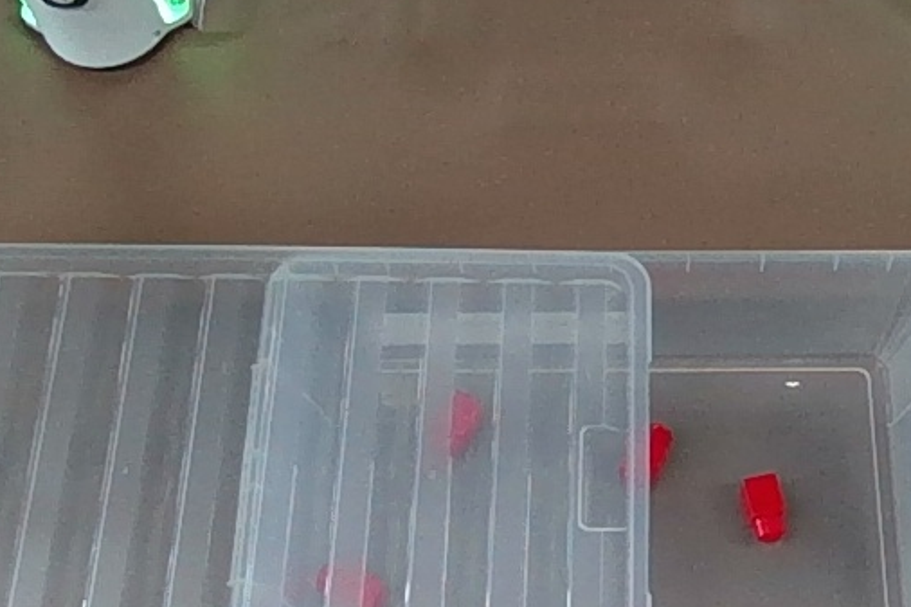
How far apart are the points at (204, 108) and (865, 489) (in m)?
0.821
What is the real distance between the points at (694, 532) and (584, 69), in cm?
53.4
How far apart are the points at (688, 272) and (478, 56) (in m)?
0.350
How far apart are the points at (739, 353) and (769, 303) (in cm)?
6.6
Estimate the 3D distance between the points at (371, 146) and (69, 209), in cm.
32.8
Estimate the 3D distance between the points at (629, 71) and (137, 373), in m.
0.634
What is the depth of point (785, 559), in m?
1.095
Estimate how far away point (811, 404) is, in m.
1.147
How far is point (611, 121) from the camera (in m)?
1.255
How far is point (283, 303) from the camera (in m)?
0.985
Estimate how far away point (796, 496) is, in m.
1.119
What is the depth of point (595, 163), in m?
1.246
